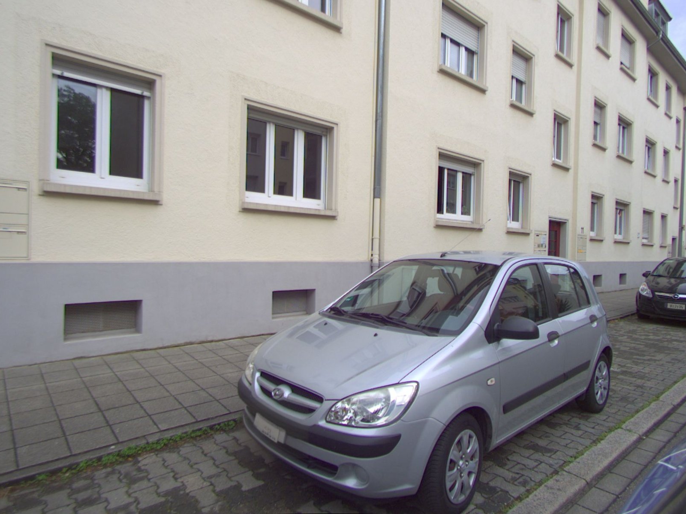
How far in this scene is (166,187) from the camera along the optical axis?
5.39m

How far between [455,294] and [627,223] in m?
16.4

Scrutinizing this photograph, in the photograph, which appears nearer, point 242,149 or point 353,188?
point 242,149

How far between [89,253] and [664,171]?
79.4 ft

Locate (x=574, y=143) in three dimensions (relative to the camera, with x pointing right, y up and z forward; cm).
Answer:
(729, 345, 1362)

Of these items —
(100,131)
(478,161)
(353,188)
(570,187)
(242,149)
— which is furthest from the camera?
(570,187)

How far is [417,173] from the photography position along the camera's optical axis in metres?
8.32

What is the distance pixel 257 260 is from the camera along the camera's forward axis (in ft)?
20.4

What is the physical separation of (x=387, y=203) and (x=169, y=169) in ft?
12.8

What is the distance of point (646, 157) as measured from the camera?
18.6 meters

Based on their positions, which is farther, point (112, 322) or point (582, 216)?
point (582, 216)

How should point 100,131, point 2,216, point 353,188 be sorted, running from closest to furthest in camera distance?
1. point 2,216
2. point 100,131
3. point 353,188

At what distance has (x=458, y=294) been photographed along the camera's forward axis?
14.0ft

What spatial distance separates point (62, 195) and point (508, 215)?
30.9 ft

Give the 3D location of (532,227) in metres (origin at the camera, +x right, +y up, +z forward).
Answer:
(5.22, 0.79, 11.92)

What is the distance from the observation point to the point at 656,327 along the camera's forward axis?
891 cm

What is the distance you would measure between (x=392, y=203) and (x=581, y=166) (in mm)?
8913

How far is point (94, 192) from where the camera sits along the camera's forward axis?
4781 mm

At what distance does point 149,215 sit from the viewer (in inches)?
207

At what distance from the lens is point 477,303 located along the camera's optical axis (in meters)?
4.90

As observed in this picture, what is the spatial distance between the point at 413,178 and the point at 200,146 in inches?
165

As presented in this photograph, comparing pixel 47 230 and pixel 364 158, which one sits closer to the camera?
pixel 47 230

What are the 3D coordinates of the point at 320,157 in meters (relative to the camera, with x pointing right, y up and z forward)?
(-0.41, 1.67, 7.41)
